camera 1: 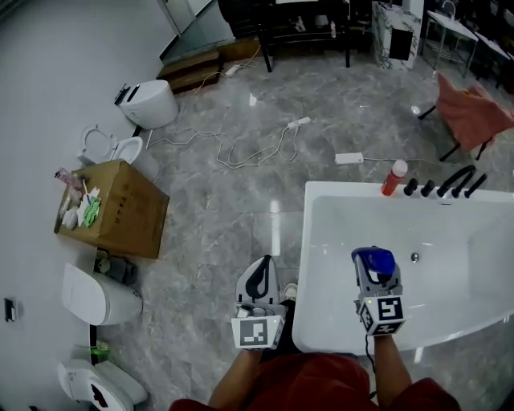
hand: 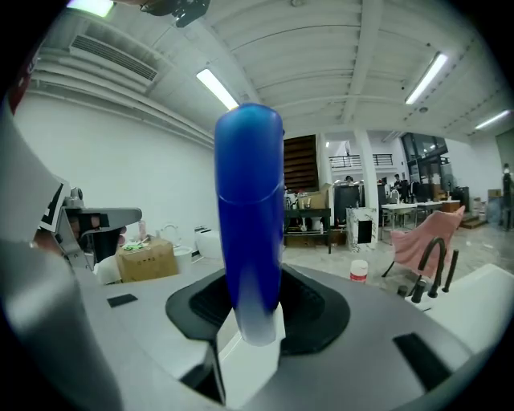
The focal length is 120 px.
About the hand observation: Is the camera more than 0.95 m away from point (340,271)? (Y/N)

Y

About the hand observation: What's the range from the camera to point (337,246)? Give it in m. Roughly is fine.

2.3 m

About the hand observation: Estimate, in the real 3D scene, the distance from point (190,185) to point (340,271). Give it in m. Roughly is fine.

3.1 m

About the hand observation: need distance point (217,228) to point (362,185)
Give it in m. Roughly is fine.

3.9 m

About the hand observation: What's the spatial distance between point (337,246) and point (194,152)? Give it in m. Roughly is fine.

3.8 m

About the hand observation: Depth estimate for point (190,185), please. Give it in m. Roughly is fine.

2.4 m

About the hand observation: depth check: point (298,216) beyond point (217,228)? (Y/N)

N

